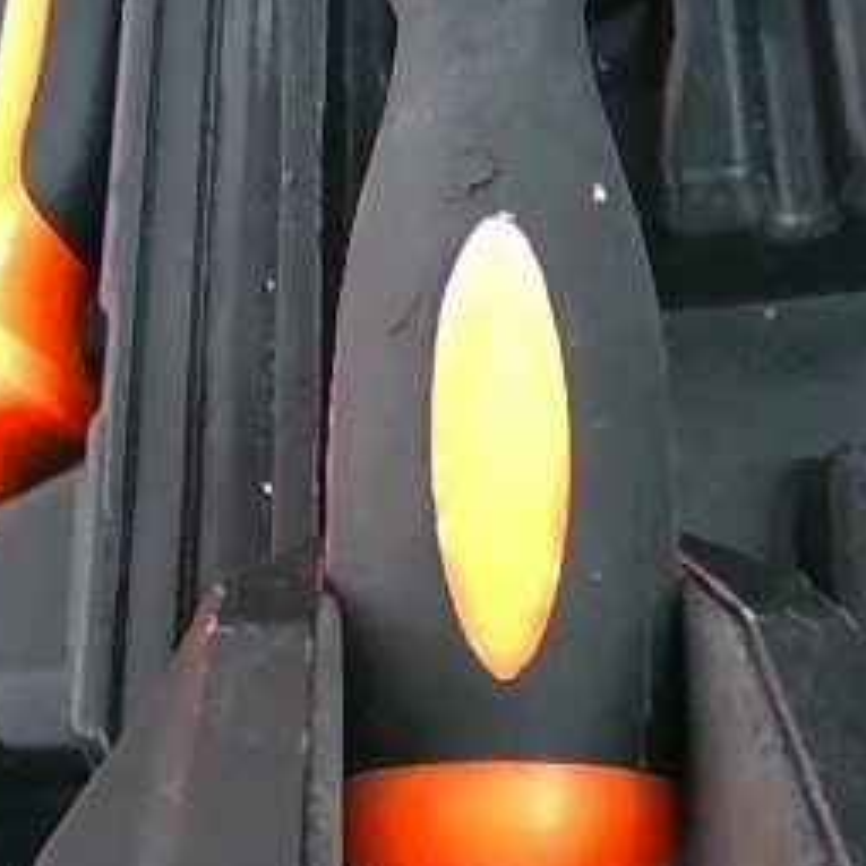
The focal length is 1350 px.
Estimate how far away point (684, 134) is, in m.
0.12
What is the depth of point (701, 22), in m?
0.12
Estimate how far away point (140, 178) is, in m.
0.12
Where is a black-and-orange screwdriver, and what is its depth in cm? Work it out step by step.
Location: (504, 477)
Opposite edges: (337, 322), (657, 322)
Apparent size = 657 - 337 = 320 px
True size ≈ 2.1 cm
Depth = focal length × true size / apparent size = 1350 × 2.1 / 320 = 8.9 cm
